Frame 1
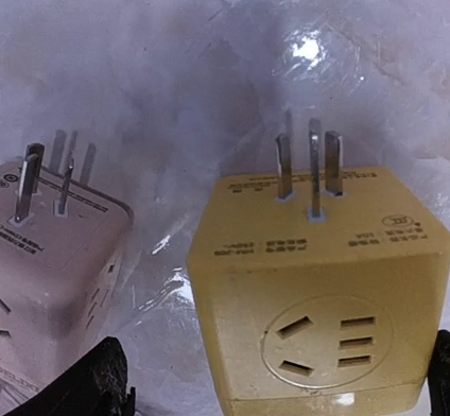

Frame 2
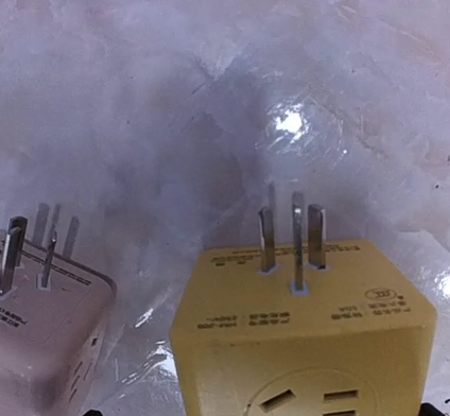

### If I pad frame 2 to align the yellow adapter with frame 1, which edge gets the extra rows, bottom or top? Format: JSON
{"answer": "bottom"}

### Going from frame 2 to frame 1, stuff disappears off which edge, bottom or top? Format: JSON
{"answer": "top"}

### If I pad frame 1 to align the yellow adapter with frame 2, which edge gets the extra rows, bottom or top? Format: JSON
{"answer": "top"}

